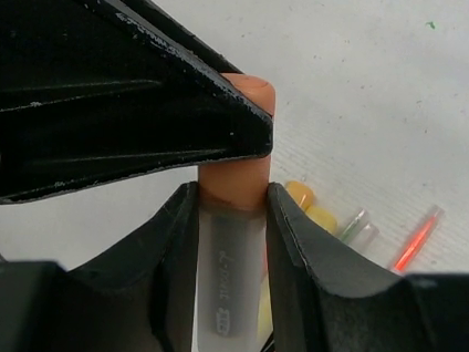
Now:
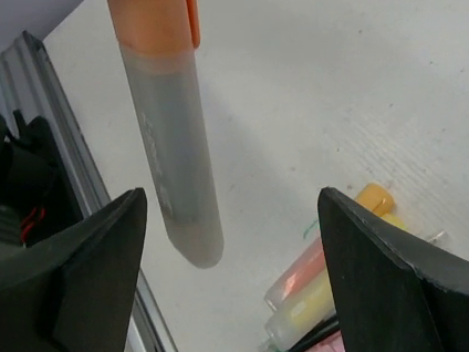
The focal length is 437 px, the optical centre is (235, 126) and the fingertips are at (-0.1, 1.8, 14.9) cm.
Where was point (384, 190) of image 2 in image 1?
[302, 185]
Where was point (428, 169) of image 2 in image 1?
[335, 156]
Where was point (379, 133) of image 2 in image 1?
[284, 131]
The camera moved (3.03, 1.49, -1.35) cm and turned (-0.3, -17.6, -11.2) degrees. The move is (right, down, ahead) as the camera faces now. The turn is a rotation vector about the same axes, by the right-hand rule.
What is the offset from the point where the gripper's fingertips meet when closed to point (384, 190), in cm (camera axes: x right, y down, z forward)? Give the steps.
Match in image 1: (302, 185)
Lens distortion: small
With the camera's turn undone = (302, 185) rotated by (0.3, 17.6, 11.2) degrees = (436, 215)
Shift in x = 436 - 384 = 52 px
Pixels from centre = 436 - 235 = 201 px
Depth = (focal length · move right - pixels from centre · move ahead) / shift = (437 · 3.03 - 201 · (-1.35)) / 52 = (1324.11 - (-271.35)) / 52 = 1595.46 / 52 = 30.7 cm
Right of the camera = (x - centre x) · depth / focal length = (384 - 235) · 30.7 / 437 = 10.5 cm
Down from the camera = (y - centre y) · depth / focal length = (190 - 126) · 30.7 / 437 = 4.5 cm
From the fingertips = (right, down, depth) - fingertips = (10.5, 4.5, 30.7) - (-0.1, 1.8, 14.9) = (10.6, 2.7, 15.8) cm
Would closing now pinch that exact spot? no
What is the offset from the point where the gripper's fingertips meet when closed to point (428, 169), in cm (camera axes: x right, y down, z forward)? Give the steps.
Match in image 1: (335, 156)
Lens distortion: small
With the camera's turn undone = (335, 156) rotated by (0.3, 17.6, 11.2) degrees = (482, 193)
Shift in x = 482 - 428 = 54 px
Pixels from centre = 482 - 235 = 247 px
Depth = (focal length · move right - pixels from centre · move ahead) / shift = (437 · 3.03 - 247 · (-1.35)) / 54 = (1324.11 - (-333.45)) / 54 = 1657.56 / 54 = 30.7 cm
Right of the camera = (x - centre x) · depth / focal length = (428 - 235) · 30.7 / 437 = 13.6 cm
Down from the camera = (y - centre y) · depth / focal length = (169 - 126) · 30.7 / 437 = 3.0 cm
From the fingertips = (right, down, depth) - fingertips = (13.6, 3.0, 30.7) - (-0.1, 1.8, 14.9) = (13.7, 1.2, 15.8) cm
Would closing now pinch that exact spot? no
